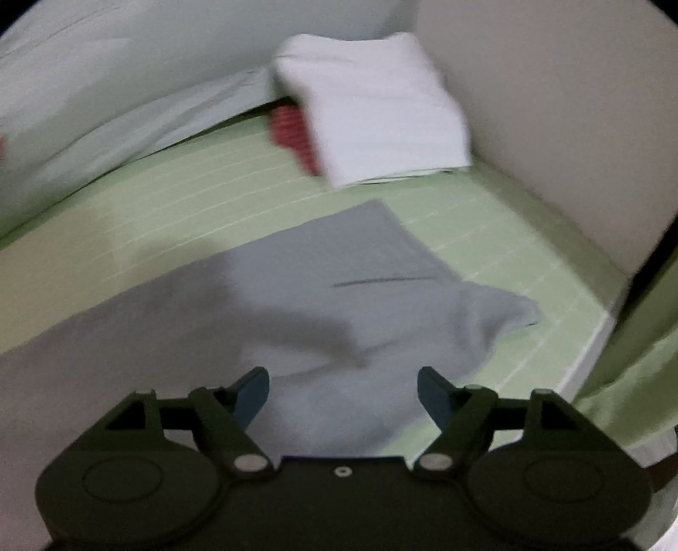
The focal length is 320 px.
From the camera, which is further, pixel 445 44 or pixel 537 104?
pixel 445 44

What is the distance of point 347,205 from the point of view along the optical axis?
1.103 ft

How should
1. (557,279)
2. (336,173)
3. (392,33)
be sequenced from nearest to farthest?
(557,279) → (336,173) → (392,33)

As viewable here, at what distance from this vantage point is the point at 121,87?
274 millimetres

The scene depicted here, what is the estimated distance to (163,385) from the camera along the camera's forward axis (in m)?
0.191

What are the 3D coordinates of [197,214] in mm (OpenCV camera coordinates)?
(-169, -91, 315)

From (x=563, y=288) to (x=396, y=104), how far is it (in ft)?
1.026

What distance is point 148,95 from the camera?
31.8cm

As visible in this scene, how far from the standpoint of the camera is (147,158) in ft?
1.344

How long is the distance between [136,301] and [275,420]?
0.166m

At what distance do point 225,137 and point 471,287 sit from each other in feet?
1.478

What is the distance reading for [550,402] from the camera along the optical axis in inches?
2.95

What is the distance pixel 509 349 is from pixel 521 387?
0.035 meters

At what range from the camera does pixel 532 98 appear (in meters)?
0.323

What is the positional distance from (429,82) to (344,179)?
247 mm

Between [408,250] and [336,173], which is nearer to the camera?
[408,250]

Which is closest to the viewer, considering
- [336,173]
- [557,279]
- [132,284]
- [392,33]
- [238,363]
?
[238,363]

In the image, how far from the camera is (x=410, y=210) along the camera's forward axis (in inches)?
13.35

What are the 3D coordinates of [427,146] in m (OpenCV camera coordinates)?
(0.105, -0.195, 0.371)

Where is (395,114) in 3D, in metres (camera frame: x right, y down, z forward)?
(0.063, -0.239, 0.364)

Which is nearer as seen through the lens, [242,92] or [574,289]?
[574,289]

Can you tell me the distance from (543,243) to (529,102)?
21.5 cm

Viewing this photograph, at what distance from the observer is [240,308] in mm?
240
